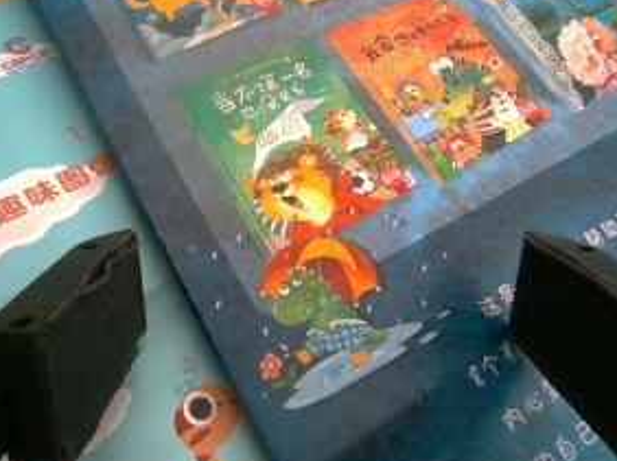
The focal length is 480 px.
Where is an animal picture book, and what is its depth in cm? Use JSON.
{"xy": [182, 7], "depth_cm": 13.1}
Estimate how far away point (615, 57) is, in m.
0.137
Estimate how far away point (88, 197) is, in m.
0.115
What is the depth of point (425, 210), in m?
0.106
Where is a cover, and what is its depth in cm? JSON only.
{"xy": [451, 422], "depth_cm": 8.6}
